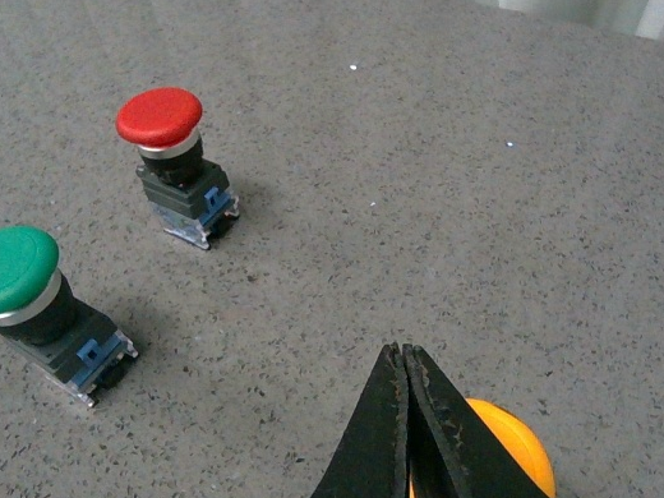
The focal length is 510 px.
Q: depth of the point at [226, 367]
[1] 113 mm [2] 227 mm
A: [2] 227 mm
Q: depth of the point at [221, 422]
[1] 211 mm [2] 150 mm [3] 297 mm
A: [1] 211 mm
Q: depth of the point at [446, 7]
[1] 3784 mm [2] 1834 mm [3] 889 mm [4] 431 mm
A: [4] 431 mm
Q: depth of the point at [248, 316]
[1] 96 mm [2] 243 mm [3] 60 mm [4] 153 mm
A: [2] 243 mm
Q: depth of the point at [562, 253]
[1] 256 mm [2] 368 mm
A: [1] 256 mm
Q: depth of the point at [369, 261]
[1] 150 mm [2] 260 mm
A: [2] 260 mm
